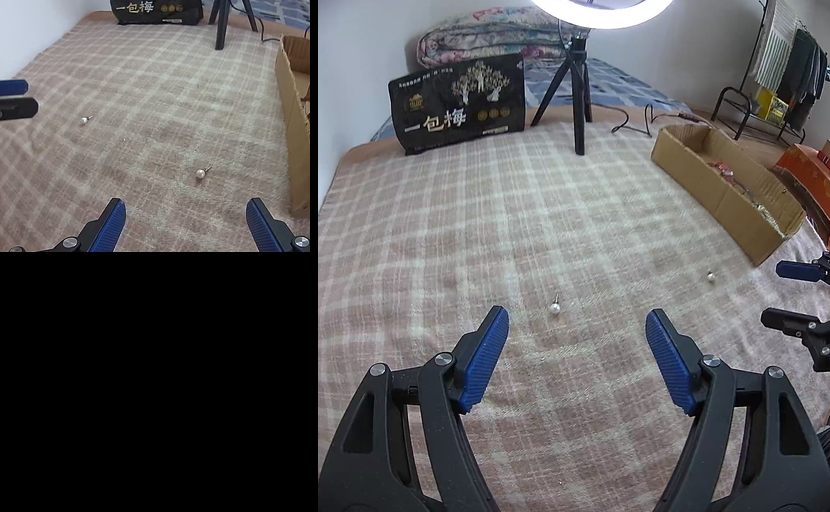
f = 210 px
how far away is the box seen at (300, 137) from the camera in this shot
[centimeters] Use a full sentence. Along the camera's viewing axis, the box seen at (300, 137) is 14.7 centimeters out.
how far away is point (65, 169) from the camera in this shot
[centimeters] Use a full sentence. Along the camera's viewing axis, point (65, 169) is 23.0 centimeters out.
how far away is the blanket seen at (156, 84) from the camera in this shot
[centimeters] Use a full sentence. Along the camera's viewing axis, the blanket seen at (156, 84) is 30.1 centimeters out.
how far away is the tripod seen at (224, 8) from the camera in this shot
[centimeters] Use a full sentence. Along the camera's viewing axis, the tripod seen at (224, 8) is 32.7 centimeters out.
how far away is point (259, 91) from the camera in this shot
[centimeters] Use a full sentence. Along the camera's viewing axis, point (259, 91) is 25.6 centimeters out.
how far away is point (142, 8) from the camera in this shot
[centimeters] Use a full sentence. Along the camera's viewing axis, point (142, 8) is 45.9 centimeters out.
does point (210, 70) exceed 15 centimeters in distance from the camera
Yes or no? yes
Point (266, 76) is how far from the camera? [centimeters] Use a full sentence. The depth of point (266, 76) is 27.6 centimeters.
